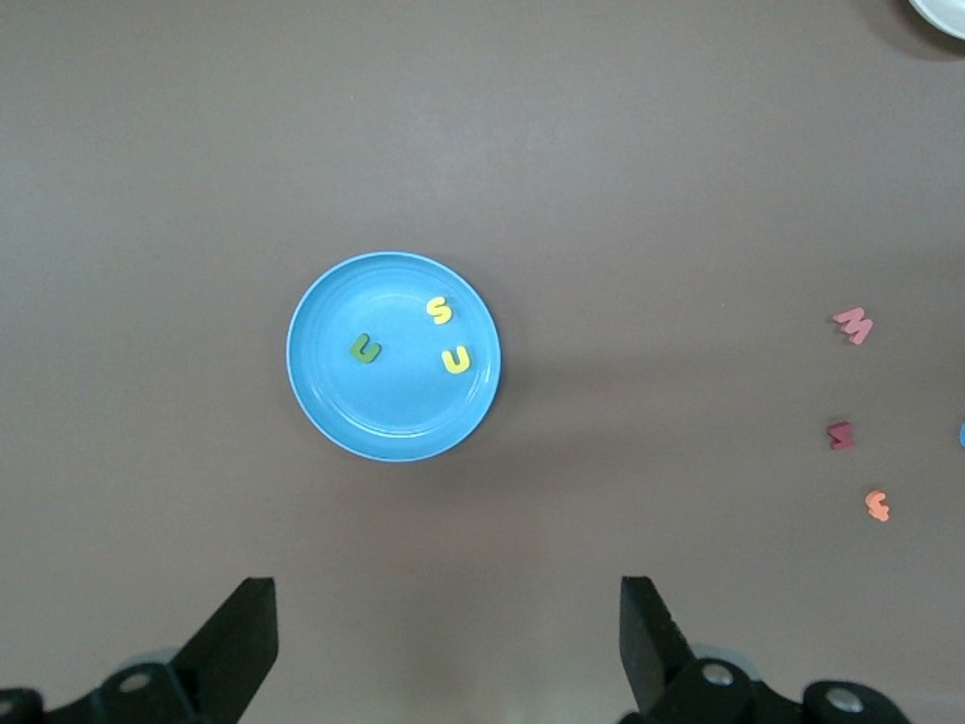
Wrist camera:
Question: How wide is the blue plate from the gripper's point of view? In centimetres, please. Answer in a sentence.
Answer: The blue plate measures 19.6cm across.

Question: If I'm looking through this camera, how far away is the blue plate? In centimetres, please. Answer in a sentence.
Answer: The camera depth at the blue plate is 55.7cm.

